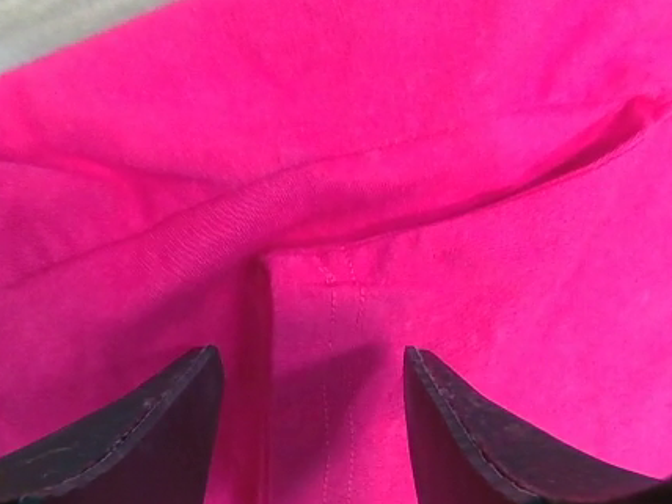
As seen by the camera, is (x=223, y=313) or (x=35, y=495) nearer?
(x=35, y=495)

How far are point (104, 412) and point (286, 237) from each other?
0.06m

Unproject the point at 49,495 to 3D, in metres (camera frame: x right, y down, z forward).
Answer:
(-0.030, 0.025, 0.062)

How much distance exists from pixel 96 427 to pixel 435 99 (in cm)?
10.8

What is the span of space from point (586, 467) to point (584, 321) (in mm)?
118

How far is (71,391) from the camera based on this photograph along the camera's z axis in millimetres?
141

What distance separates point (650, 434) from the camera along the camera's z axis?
0.657ft

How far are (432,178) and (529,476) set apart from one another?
0.10 meters

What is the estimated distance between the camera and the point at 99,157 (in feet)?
0.44

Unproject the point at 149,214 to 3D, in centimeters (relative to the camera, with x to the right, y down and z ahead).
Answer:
(-4.2, -0.8, 14.1)

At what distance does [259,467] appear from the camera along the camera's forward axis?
159mm

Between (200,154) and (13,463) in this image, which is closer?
(13,463)

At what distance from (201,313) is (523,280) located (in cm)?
8.9

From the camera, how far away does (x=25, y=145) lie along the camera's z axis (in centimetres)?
13.0

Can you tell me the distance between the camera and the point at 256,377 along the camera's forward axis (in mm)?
154

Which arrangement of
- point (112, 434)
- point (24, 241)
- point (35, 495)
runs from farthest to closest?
1. point (24, 241)
2. point (112, 434)
3. point (35, 495)

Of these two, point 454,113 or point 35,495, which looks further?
point 454,113

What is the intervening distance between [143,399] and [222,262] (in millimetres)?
47

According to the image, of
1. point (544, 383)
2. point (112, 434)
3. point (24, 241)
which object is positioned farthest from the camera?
point (544, 383)

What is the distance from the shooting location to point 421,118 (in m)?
0.15

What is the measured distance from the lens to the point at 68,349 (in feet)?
0.46

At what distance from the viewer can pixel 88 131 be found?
132 mm

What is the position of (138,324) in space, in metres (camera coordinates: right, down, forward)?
(-0.046, 0.017, 0.143)
